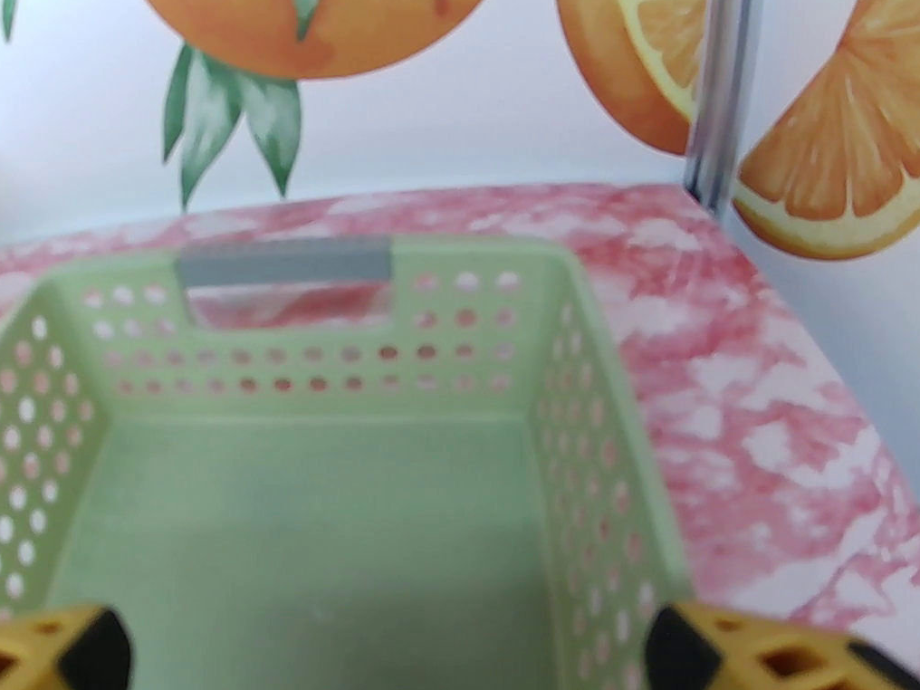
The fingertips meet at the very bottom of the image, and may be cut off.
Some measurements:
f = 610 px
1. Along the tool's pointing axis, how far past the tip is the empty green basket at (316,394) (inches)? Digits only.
6.2
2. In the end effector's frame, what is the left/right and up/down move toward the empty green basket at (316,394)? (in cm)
left 3.2, down 4.1
